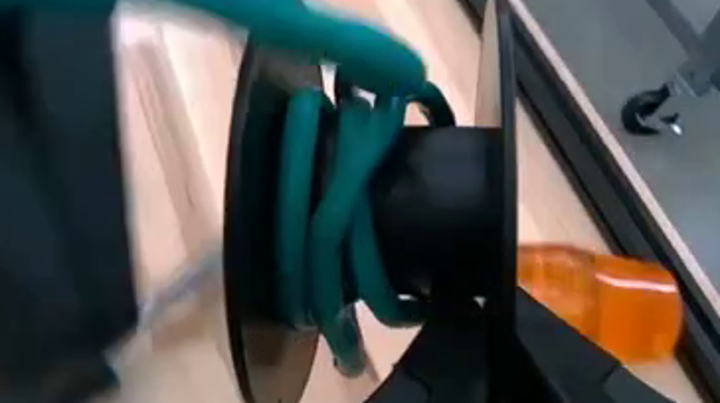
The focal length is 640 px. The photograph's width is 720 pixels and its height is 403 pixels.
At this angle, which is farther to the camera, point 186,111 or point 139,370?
point 186,111

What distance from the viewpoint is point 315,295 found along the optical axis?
0.102m

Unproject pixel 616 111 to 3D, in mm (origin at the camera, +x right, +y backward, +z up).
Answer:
(597, -1442, 210)

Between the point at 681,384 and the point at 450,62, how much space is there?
0.734 ft

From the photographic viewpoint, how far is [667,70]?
5.038 feet

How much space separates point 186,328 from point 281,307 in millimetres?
204

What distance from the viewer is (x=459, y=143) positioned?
0.346 feet

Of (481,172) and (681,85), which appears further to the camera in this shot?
(681,85)

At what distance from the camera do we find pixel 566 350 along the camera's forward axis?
0.248 ft

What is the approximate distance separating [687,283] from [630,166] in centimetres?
7.9

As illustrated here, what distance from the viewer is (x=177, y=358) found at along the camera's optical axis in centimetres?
28.4

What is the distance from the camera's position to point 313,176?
4.08 inches

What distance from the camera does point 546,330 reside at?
82mm

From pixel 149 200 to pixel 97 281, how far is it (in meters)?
0.270

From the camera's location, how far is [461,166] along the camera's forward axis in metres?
0.103

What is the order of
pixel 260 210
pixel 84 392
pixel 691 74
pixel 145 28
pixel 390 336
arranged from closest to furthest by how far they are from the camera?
pixel 260 210 → pixel 84 392 → pixel 390 336 → pixel 145 28 → pixel 691 74

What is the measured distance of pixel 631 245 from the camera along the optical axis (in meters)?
0.317

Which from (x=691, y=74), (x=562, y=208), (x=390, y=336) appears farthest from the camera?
(x=691, y=74)

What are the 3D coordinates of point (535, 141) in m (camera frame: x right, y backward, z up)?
(0.102, -0.364, 0.035)

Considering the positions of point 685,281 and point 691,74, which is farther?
point 691,74

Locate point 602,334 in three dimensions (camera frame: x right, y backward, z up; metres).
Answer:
(0.104, -0.264, -0.057)

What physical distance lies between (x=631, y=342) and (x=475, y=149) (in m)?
0.202

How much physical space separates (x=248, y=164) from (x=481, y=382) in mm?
47
